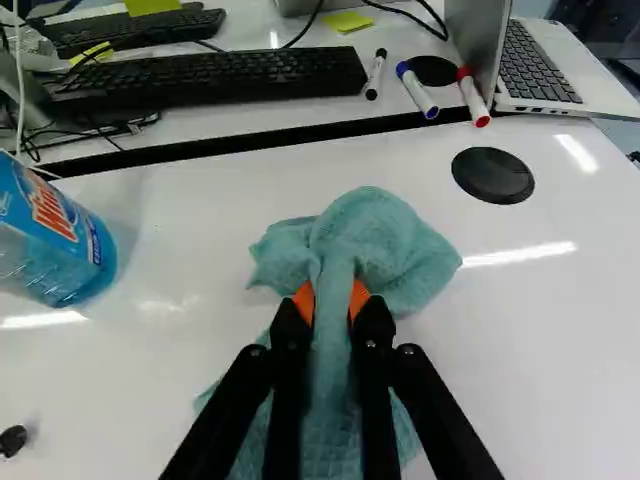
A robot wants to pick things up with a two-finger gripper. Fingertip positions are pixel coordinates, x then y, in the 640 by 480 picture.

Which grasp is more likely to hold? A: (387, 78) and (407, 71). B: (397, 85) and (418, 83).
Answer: B

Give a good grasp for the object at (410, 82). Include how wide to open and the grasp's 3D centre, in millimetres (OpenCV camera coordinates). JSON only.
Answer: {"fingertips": [[395, 91], [427, 88]], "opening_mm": 47, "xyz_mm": [118, -229, 342]}

